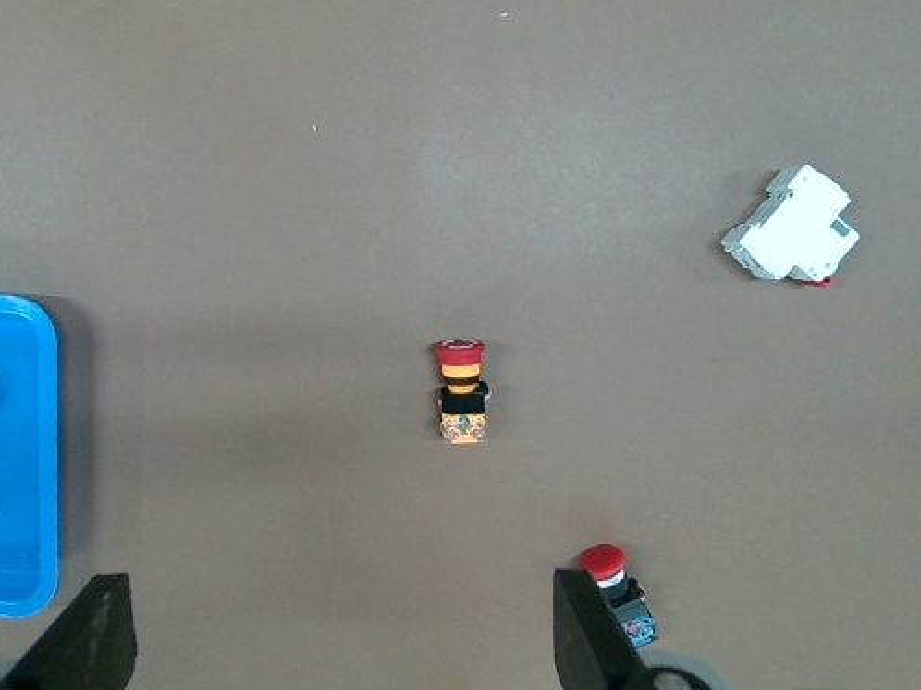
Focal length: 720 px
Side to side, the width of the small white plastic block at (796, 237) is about 0.083 metres.
